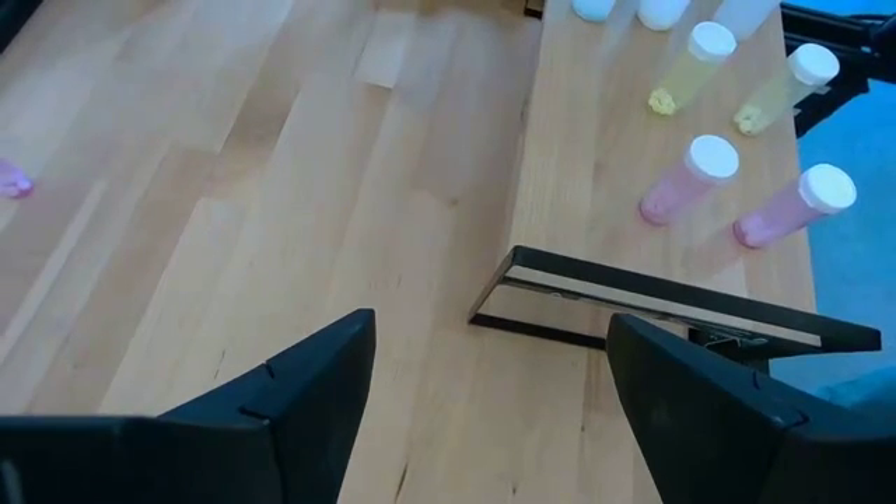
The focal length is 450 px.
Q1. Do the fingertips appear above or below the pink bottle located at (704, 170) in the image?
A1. below

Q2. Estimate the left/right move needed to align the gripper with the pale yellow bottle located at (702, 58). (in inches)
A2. right: 5.5 inches

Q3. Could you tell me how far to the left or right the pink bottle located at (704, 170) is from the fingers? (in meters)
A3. right: 0.121 meters

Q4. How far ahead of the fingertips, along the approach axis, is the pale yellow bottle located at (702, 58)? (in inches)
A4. 7.9 inches

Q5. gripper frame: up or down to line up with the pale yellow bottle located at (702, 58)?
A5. up

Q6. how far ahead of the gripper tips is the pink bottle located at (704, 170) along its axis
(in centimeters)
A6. 14.0 centimeters

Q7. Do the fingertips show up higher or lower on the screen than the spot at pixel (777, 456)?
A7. higher

